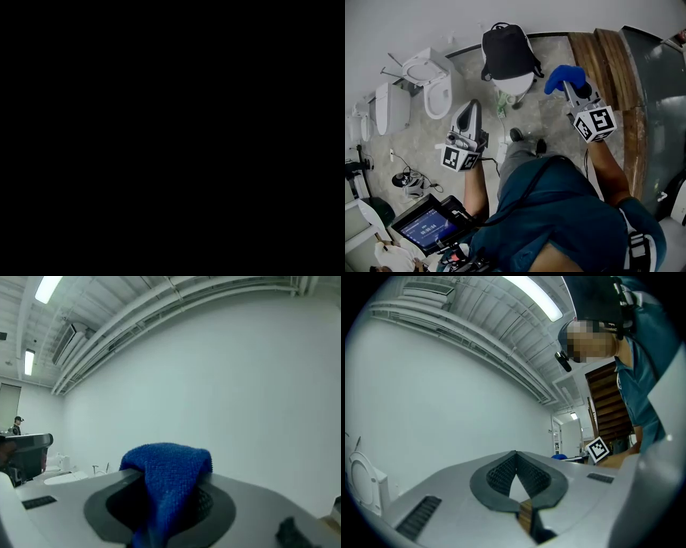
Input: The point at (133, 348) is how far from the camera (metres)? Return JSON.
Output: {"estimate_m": 1.50}
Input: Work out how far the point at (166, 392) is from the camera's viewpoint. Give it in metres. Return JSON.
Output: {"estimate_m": 1.16}
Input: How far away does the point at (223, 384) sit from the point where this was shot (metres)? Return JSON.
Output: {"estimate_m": 0.92}
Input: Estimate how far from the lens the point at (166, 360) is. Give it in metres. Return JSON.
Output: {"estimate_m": 1.21}
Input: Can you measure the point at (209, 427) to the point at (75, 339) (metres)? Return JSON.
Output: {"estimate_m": 2.23}
